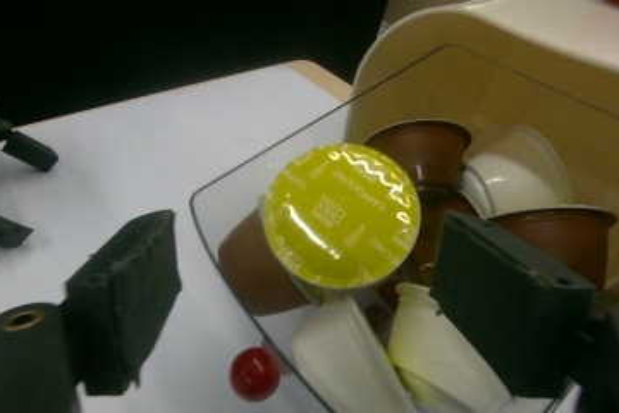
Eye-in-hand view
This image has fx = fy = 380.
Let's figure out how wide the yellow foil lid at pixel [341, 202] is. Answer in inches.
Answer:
approx. 2.0 inches
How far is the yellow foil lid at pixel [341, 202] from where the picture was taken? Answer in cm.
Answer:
approx. 12.7 centimeters
